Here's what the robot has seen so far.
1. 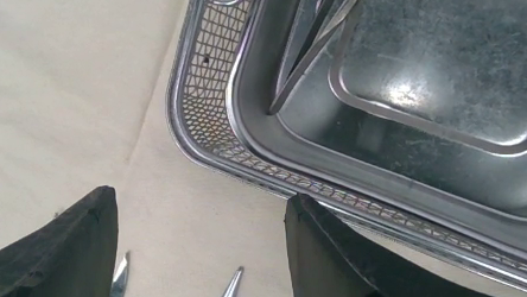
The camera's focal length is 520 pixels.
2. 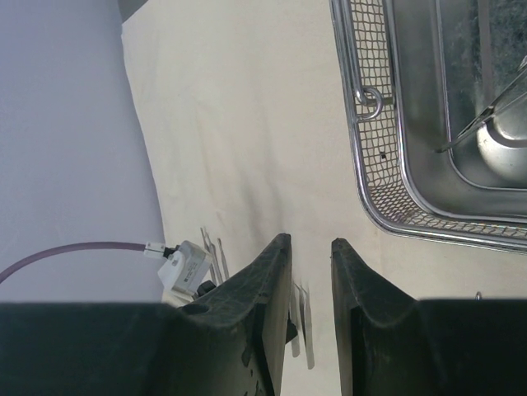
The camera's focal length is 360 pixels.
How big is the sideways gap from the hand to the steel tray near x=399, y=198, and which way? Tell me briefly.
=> I'd say 0.051 meters to the right.
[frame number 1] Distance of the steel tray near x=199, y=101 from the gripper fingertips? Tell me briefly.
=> 0.074 meters away.
